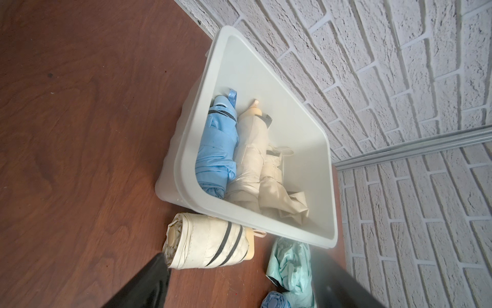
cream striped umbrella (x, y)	x=210, y=246
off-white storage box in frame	yes
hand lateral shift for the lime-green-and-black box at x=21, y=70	not visible
